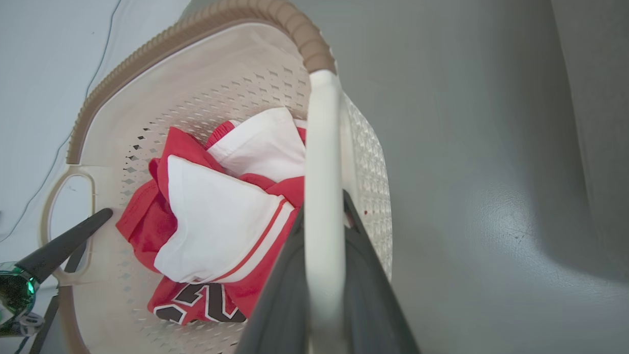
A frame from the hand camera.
point-to-point distance the point at (x=542, y=66)–the point at (x=113, y=242) (centimetres): 40
depth of the point at (x=542, y=66) (centimetres): 16
farther from lens, the point at (x=165, y=68) or the point at (x=113, y=242): point at (x=113, y=242)
farther from camera (the point at (x=439, y=18) vs the point at (x=206, y=324)): point at (x=206, y=324)
depth gap the point at (x=407, y=197) vs the point at (x=328, y=105) (centimetres): 12
